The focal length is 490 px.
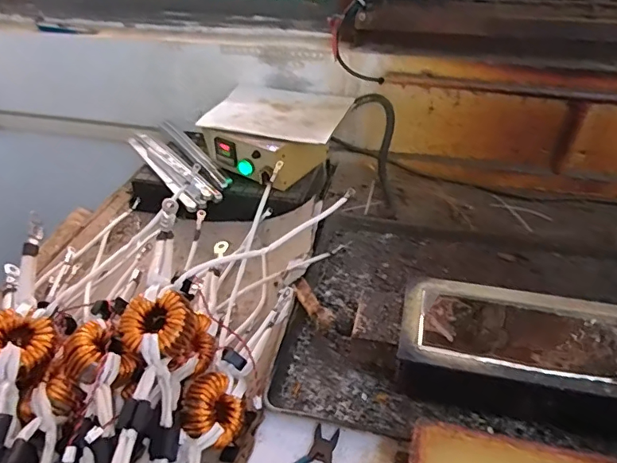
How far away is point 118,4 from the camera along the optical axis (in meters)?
1.112

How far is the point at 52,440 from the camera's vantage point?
506 millimetres

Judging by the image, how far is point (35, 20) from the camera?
1.188 metres

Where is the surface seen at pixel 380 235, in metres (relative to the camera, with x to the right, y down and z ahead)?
(0.126, 0.008, 0.858)

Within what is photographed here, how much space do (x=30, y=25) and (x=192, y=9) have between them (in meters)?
0.430

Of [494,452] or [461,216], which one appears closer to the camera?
[494,452]

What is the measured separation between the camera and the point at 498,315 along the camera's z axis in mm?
610

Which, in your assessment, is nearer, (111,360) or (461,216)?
(111,360)

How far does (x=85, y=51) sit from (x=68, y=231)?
0.487 metres

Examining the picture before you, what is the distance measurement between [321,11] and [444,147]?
0.378m

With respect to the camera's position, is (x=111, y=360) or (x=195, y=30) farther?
(x=195, y=30)

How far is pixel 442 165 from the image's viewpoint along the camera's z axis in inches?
40.74

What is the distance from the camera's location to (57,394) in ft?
1.744

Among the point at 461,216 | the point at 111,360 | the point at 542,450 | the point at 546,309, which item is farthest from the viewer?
the point at 461,216

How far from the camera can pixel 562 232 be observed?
34.19 inches

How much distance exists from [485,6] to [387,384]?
0.667 meters

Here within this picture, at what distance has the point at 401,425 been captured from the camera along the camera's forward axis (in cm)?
57.2

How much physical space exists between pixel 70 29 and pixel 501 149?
3.303 feet

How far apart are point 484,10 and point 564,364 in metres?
0.616

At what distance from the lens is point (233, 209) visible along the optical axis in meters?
0.903

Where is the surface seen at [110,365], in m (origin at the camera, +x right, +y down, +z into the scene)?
(-0.215, 0.145, 0.529)

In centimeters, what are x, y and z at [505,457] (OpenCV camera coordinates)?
(19.5, 22.3, 48.3)

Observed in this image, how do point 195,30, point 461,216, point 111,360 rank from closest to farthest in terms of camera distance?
point 111,360 → point 461,216 → point 195,30
